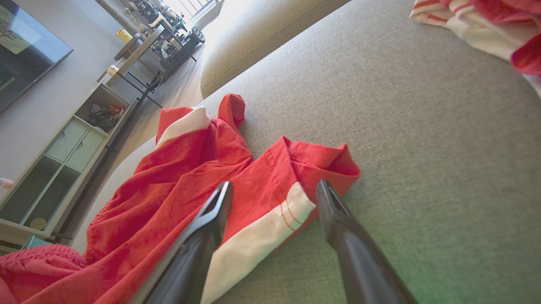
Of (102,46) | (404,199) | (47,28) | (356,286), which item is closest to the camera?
(356,286)

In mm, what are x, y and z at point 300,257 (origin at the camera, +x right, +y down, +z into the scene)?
(18, 63, 122)

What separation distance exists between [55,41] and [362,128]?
2.991 meters

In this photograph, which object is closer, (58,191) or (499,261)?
(499,261)

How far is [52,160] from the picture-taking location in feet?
5.153

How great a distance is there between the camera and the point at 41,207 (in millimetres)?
1477

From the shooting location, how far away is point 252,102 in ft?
0.811

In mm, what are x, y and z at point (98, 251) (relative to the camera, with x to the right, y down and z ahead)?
(-138, 81, 163)

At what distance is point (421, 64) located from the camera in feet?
0.457

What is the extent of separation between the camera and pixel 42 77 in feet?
5.932

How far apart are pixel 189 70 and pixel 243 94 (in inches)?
79.09

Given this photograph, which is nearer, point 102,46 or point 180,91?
point 180,91

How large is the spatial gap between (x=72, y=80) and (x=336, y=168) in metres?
2.838

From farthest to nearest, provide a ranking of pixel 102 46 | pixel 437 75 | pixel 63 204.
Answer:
pixel 102 46 → pixel 63 204 → pixel 437 75

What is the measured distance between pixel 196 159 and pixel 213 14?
3237 millimetres

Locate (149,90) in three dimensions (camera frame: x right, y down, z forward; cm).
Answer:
(-130.1, -65.3, 224.2)

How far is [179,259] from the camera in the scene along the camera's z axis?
0.214 feet

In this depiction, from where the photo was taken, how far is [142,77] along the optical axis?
2318 mm

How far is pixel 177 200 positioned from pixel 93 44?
121.22 inches

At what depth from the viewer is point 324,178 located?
11.0 cm

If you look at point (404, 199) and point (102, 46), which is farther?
point (102, 46)

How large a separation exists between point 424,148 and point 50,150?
2.312 metres

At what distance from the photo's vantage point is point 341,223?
0.246 ft
